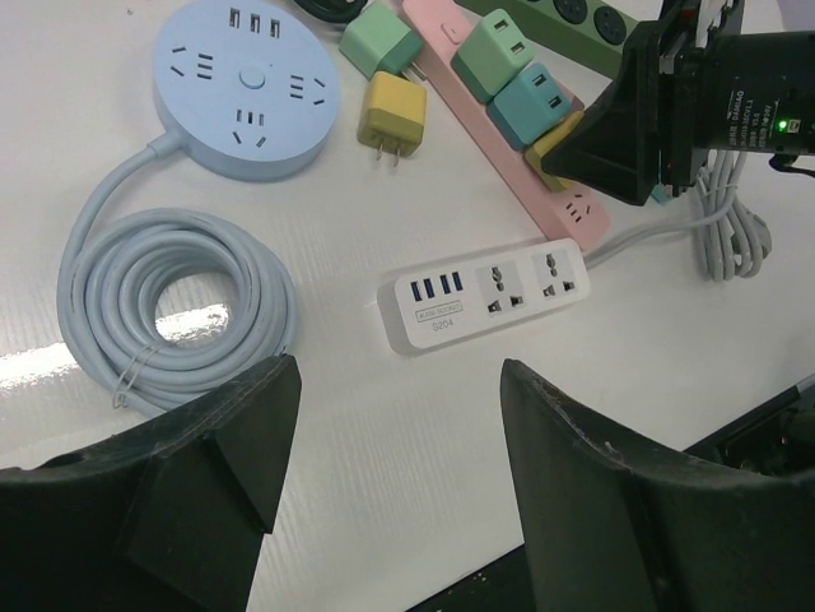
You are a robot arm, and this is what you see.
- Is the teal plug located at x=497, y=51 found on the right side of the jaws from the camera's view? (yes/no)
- Yes
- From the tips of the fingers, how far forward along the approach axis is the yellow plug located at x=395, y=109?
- 235 mm
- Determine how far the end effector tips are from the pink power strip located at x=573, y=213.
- 286 mm
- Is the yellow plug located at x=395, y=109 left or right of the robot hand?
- Left
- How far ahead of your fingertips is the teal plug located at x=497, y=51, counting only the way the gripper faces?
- 254 mm
